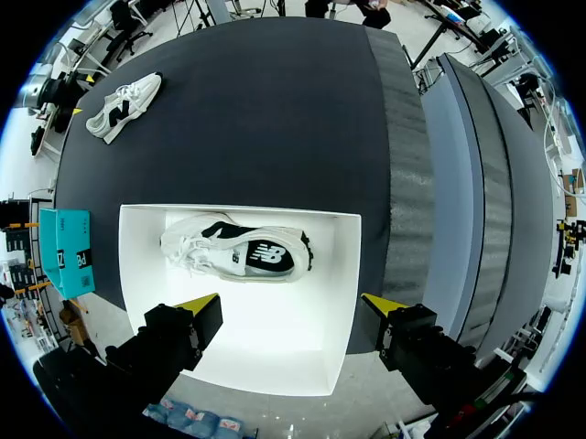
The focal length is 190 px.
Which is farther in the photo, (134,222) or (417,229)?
(417,229)

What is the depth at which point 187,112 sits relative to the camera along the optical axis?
367 mm

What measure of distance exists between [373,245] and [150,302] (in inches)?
18.87

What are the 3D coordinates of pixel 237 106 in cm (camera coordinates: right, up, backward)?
(-12.1, 26.4, -36.4)

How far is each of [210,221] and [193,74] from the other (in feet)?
1.425

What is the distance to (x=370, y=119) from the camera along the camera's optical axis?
35.6 cm

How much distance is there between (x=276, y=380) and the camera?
275 mm

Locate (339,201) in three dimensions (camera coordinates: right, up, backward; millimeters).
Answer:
(91, 43, -361)

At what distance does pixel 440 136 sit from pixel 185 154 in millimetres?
632

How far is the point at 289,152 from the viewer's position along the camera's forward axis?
0.362 m

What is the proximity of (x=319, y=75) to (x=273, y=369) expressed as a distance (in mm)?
655

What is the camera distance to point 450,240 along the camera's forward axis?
1.180 feet

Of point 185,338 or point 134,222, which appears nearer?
point 185,338

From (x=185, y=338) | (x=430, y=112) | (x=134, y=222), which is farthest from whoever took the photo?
(x=430, y=112)

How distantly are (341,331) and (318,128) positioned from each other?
37.4 cm

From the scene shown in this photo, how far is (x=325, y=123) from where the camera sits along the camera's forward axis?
359 millimetres

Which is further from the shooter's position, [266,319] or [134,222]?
[266,319]

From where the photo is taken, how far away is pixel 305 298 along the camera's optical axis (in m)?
0.364

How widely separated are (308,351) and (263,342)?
0.102 m

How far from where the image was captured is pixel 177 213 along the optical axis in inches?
14.51

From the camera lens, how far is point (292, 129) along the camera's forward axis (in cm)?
36.1

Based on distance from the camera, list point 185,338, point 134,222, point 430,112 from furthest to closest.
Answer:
point 430,112 → point 134,222 → point 185,338

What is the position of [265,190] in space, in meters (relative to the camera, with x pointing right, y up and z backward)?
(-0.051, 0.064, -0.365)
